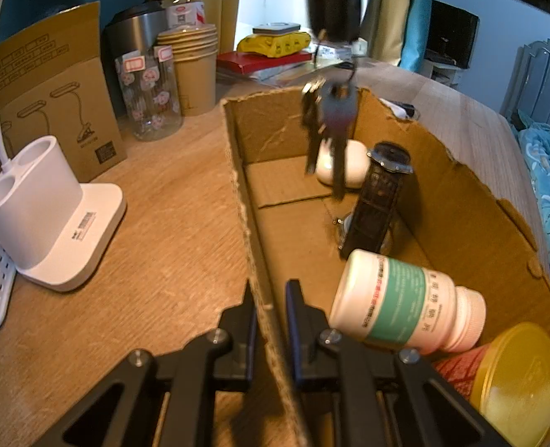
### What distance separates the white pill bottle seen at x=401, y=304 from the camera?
The camera is separated from the white pill bottle seen at x=401, y=304 by 9.2 cm.

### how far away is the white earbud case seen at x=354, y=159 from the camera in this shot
The range from the camera to the white earbud case seen at x=354, y=159 is 18.4 cm.

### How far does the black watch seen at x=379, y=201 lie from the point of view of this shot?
The camera's distance to the black watch seen at x=379, y=201 comes out to 12.3 cm.

